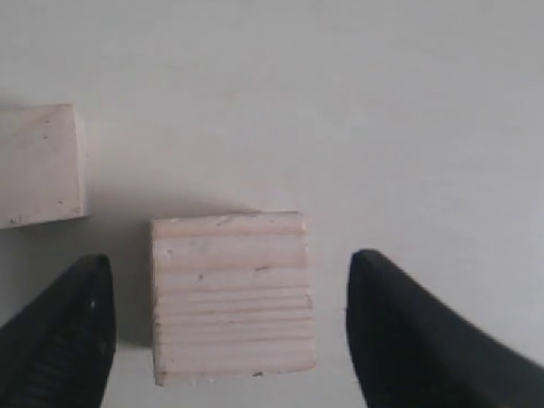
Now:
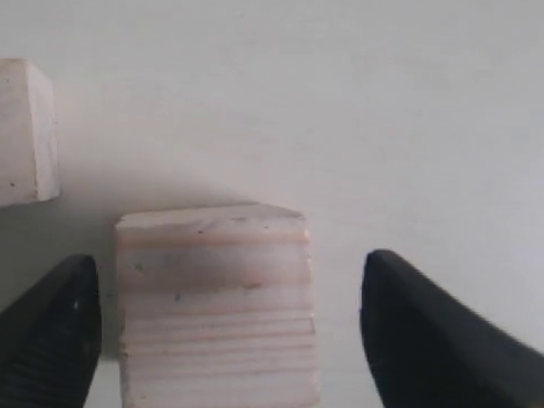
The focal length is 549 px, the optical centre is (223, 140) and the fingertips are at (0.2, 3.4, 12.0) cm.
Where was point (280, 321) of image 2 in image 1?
[284, 297]
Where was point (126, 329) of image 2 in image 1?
[159, 303]
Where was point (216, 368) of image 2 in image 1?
[231, 336]
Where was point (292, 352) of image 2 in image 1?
[293, 323]
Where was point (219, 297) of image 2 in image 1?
[234, 277]
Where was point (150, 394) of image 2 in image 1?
[177, 357]
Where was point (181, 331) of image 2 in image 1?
[203, 304]
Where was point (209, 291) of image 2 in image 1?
[226, 272]
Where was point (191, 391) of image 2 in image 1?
[211, 355]
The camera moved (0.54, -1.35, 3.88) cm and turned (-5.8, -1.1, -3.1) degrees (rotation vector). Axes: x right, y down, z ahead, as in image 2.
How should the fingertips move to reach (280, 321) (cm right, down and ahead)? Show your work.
Match in image 1: (284, 297)
Lens distortion: small
With the camera's turn undone = (284, 297) rotated by (5.8, 1.1, 3.1) degrees = (286, 242)
Disparity in y = 242 - 321 = -79 px
Pixels from centre = 242 - 140 = 102 px
Depth = (focal length * move down - pixels from centre * move ahead) / disparity = (549 * (-1.35) - 102 * 3.88) / (-79) = (-741.15 - 395.76) / (-79) = -1136.91 / (-79) = 14.4 cm
Right of the camera = (x - centre x) * depth / focal length = (280 - 223) * 14.4 / 549 = 1.5 cm
Down from the camera = (y - centre y) * depth / focal length = (321 - 140) * 14.4 / 549 = 4.7 cm
From the fingertips = (right, down, depth) - fingertips = (1.5, 4.7, 14.4) - (0.2, 3.4, 12.0) = (1.3, 1.3, 2.4) cm
Between the fingers? no
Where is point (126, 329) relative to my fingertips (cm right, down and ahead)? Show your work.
Match in image 1: (159, 303)
Lens distortion: small
With the camera's turn undone = (159, 303) rotated by (5.8, 1.1, 3.1) degrees = (164, 241)
Disparity in y = 241 - 329 = -88 px
Pixels from centre = 241 - 140 = 101 px
Depth = (focal length * move down - pixels from centre * move ahead) / disparity = (549 * (-1.35) - 101 * 3.88) / (-88) = (-741.15 - 391.88) / (-88) = -1133.03 / (-88) = 12.9 cm
Right of the camera = (x - centre x) * depth / focal length = (126 - 223) * 12.9 / 549 = -2.3 cm
Down from the camera = (y - centre y) * depth / focal length = (329 - 140) * 12.9 / 549 = 4.4 cm
From the fingertips = (right, down, depth) - fingertips = (-2.3, 4.4, 12.9) - (0.2, 3.4, 12.0) = (-2.5, 1.0, 0.9) cm
Between the fingers? maybe
